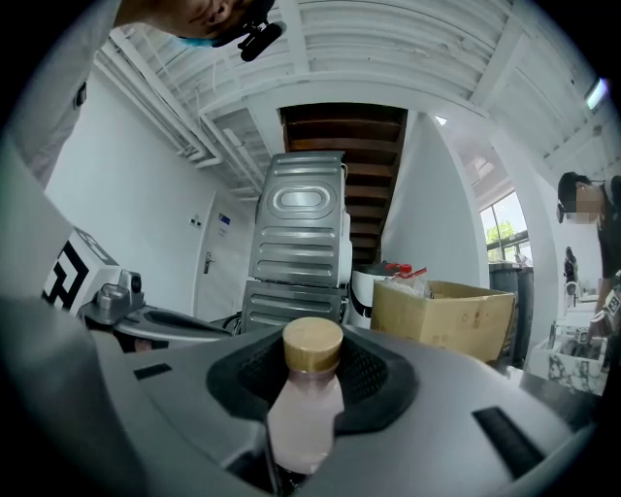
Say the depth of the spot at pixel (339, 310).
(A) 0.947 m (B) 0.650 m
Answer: (B) 0.650 m
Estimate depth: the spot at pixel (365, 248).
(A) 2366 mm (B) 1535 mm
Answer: (A) 2366 mm
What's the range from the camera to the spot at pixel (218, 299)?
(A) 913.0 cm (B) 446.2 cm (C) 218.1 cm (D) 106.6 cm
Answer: (C) 218.1 cm
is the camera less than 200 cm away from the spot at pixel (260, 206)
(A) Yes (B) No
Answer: (A) Yes
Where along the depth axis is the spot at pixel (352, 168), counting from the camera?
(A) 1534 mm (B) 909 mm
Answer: (A) 1534 mm
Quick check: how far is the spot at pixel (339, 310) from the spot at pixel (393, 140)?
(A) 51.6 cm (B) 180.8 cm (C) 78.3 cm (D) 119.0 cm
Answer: (B) 180.8 cm
